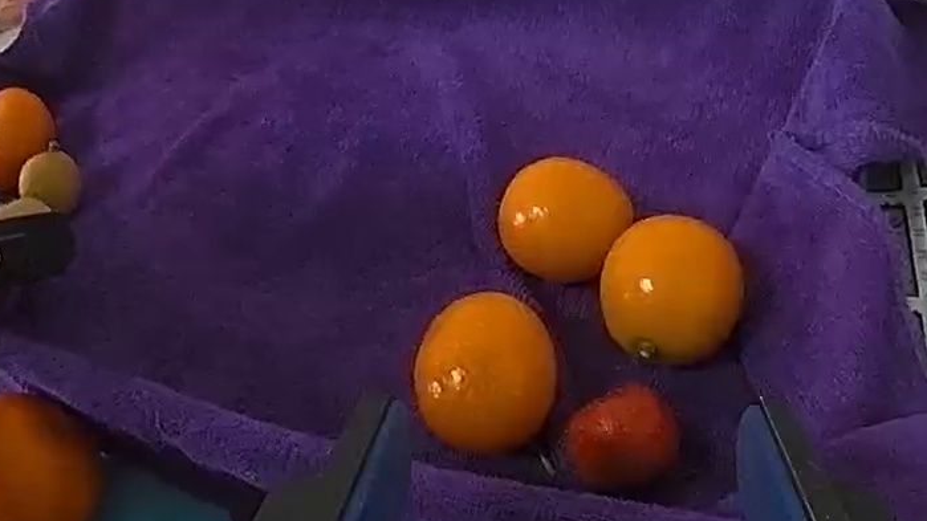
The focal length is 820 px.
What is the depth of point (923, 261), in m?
0.208
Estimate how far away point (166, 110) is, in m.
0.283
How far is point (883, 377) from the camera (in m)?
0.150
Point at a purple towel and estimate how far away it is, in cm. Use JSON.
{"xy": [296, 126], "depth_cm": 26.6}
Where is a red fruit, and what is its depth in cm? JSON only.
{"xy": [621, 438], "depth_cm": 15.8}
